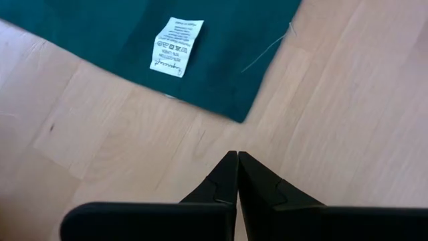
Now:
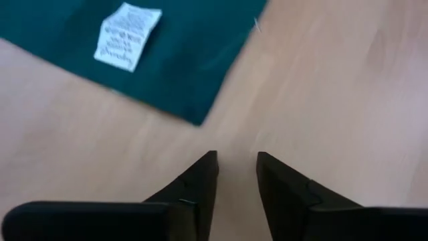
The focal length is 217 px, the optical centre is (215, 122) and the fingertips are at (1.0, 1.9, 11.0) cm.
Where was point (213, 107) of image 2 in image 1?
[254, 105]
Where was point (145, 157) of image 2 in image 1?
[195, 153]
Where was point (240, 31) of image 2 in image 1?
[275, 34]
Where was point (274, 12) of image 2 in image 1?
[308, 14]
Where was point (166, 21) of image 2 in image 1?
[208, 29]
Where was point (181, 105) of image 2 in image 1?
[224, 105]
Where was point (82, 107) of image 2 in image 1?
[144, 110]
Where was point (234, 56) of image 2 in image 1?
[271, 58]
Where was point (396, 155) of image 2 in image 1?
out of view
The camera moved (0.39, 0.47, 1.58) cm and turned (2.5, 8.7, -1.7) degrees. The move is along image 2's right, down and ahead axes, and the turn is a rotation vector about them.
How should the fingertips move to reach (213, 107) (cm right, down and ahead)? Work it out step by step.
Same point in image 1: (254, 105)
Lens distortion: small
Without the rotation = (254, 105) rotated by (-2.5, -8.7, 1.7) degrees = (221, 115)
Parallax in x = 221 - 213 = 8 px, too small to triangulate
Depth: about 11.4 cm
Right of the camera = (x - centre x) * depth / focal length = (213 - 215) * 11.4 / 217 = -0.1 cm
Down from the camera = (y - centre y) * depth / focal length = (107 - 122) * 11.4 / 217 = -0.8 cm
From the fingertips = (right, down, depth) - fingertips = (-0.1, -0.8, 11.4) - (1.0, 1.9, 11.0) = (-1.1, -2.7, 0.4) cm
Between the fingers? no
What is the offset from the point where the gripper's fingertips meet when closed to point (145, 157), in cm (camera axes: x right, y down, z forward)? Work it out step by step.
Same point in image 1: (195, 153)
Lens distortion: small
Without the rotation = (195, 153) rotated by (-2.5, -8.7, 1.7) degrees = (160, 163)
Parallax in x = 160 - 145 = 15 px
Pixels from centre = 160 - 215 = -55 px
Depth = (focal length * move right - pixels from centre * move ahead) / parallax = (217 * 0.39 - (-55) * 1.58) / 15 = (84.63 - (-86.9)) / 15 = 171.53 / 15 = 11.4 cm
Right of the camera = (x - centre x) * depth / focal length = (145 - 215) * 11.4 / 217 = -3.7 cm
Down from the camera = (y - centre y) * depth / focal length = (157 - 122) * 11.4 / 217 = 1.8 cm
From the fingertips = (right, down, depth) - fingertips = (-3.7, 1.8, 11.4) - (1.0, 1.9, 11.0) = (-4.7, -0.1, 0.4) cm
Between the fingers? maybe
